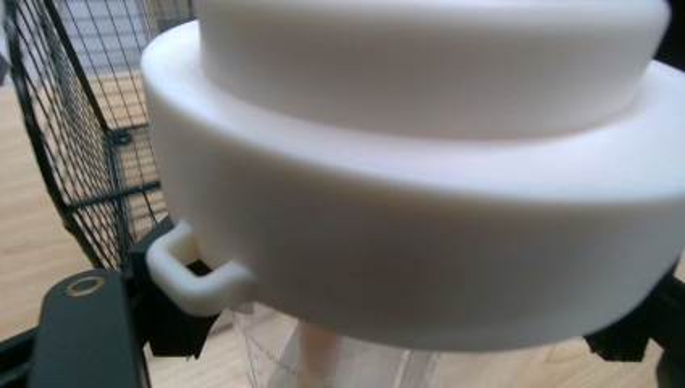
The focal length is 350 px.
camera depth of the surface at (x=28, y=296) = 0.215 meters.
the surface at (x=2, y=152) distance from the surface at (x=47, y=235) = 0.120 meters.
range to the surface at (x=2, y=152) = 0.302 meters.
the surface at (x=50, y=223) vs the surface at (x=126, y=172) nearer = The surface at (x=50, y=223).
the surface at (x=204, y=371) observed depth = 0.197 meters.
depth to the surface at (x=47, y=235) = 0.247 meters.
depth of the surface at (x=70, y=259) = 0.235 meters.
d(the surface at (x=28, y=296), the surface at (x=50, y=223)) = 0.060 meters.
